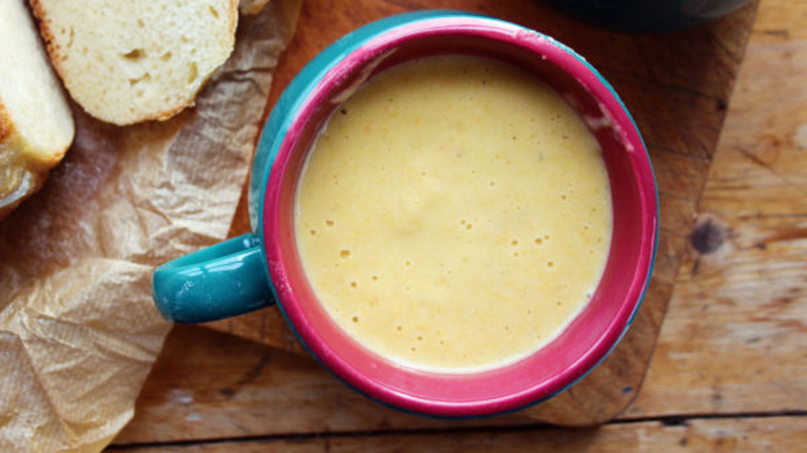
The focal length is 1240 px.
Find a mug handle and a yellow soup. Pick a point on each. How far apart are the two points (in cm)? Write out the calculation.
Mug handle: at (213, 282), depth ≈ 31.5 cm
Yellow soup: at (455, 213), depth ≈ 32.5 cm
Difference in the image plane ≈ 6.4 cm
Depth difference = 32.5 − 31.5 = 1.0 cm
Straight-line distance = √(difference in the image plane² + depth difference²) = √(6.4² + 1.0²) = 6.5 cm
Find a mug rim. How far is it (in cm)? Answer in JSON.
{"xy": [285, 209], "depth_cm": 32.1}
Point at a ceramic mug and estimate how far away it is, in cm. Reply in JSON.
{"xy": [284, 271], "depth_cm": 31.3}
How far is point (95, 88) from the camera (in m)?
0.377
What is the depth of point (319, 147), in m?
0.326
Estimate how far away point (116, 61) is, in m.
0.372
